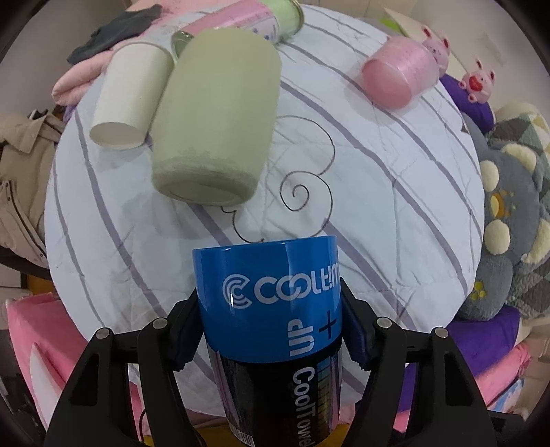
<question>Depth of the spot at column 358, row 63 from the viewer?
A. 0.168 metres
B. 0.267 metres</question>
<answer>A</answer>
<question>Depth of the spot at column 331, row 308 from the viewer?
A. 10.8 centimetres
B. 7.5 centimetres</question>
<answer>B</answer>
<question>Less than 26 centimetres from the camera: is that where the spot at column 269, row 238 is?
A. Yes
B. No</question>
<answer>A</answer>
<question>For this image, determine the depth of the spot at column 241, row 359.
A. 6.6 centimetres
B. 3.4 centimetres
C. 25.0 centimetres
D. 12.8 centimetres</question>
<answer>A</answer>
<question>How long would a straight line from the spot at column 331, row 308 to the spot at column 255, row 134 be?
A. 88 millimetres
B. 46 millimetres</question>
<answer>A</answer>
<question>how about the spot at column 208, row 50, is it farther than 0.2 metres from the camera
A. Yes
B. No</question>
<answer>B</answer>
